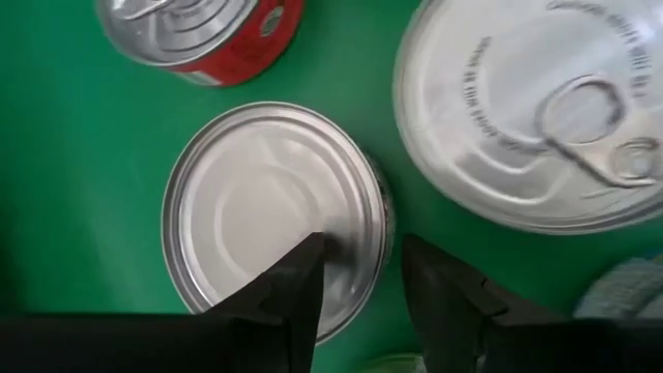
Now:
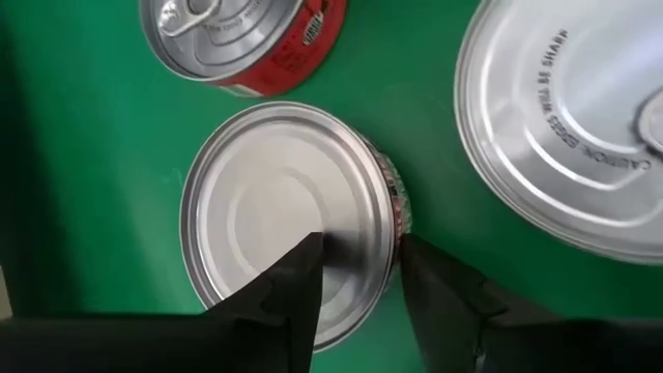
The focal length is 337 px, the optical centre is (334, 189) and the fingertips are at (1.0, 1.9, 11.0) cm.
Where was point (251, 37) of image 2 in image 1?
[210, 26]
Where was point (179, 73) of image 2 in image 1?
[135, 56]
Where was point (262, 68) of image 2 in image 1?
[221, 57]
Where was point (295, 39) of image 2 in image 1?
[254, 31]
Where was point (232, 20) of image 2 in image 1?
[192, 8]
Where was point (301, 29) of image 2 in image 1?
[260, 21]
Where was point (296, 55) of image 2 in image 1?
[255, 46]
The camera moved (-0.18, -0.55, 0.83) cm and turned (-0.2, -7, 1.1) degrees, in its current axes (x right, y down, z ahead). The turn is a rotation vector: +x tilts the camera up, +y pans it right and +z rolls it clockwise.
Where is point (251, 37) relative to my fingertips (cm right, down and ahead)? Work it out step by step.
Match in image 1: (210, 26)
Lens distortion: small
With the camera's turn undone = (210, 26) rotated by (0.2, 7, -1.1) degrees = (252, 32)
Disparity in y = 32 - 37 = -5 px, too small to triangulate
Depth by eye: about 11.8 cm
Right of the camera = (x - centre x) * depth / focal length = (251 - 334) * 11.8 / 337 = -2.9 cm
Down from the camera = (y - centre y) * depth / focal length = (37 - 189) * 11.8 / 337 = -5.3 cm
From the fingertips = (right, down, depth) - fingertips = (-2.9, -5.3, 11.8) - (1.0, 1.9, 11.0) = (-3.9, -7.2, 0.8) cm
Between the fingers? no
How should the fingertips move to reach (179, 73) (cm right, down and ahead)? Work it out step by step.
Match in image 1: (135, 56)
Lens distortion: small
With the camera's turn undone = (135, 56) rotated by (0.2, 7, -1.1) degrees = (185, 66)
Disparity in y = 66 - 73 = -7 px, too small to triangulate
Depth by eye: about 12.6 cm
Right of the camera = (x - centre x) * depth / focal length = (179 - 334) * 12.6 / 337 = -5.8 cm
Down from the camera = (y - centre y) * depth / focal length = (73 - 189) * 12.6 / 337 = -4.3 cm
From the fingertips = (right, down, depth) - fingertips = (-5.8, -4.3, 12.6) - (1.0, 1.9, 11.0) = (-6.8, -6.2, 1.6) cm
Between the fingers? no
